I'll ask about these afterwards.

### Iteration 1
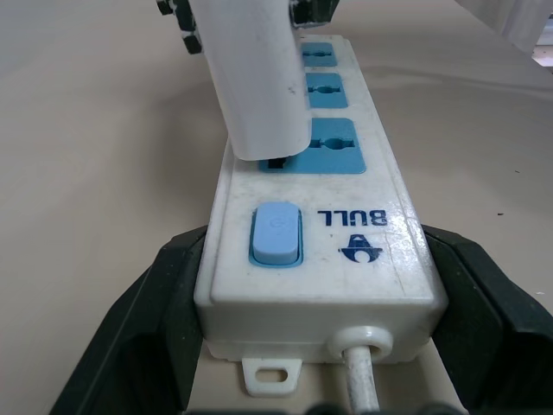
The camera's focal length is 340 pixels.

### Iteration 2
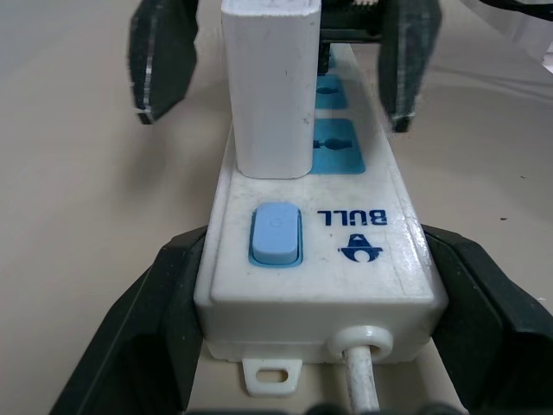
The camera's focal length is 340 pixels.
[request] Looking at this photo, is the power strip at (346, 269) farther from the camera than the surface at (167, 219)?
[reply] no
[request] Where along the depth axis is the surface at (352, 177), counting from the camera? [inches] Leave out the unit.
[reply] 4.0
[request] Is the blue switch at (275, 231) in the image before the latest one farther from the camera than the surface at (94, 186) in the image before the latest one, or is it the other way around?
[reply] surface at (94, 186) in the image before the latest one
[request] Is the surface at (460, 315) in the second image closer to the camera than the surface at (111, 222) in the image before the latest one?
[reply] yes
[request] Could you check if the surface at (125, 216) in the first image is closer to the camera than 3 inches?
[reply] no
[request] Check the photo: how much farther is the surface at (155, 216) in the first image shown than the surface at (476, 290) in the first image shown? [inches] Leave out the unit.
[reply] 2.6
